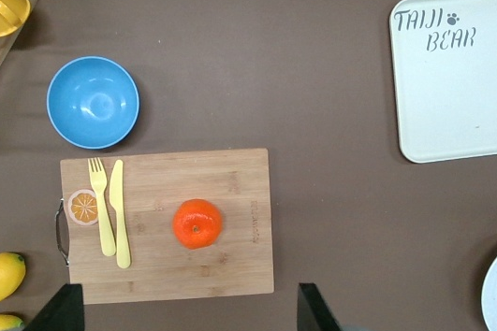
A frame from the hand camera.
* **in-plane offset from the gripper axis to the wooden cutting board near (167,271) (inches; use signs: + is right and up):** [-3, -6]
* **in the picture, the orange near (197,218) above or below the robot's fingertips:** above
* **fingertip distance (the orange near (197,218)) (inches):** 14
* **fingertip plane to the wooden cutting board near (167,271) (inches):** 16
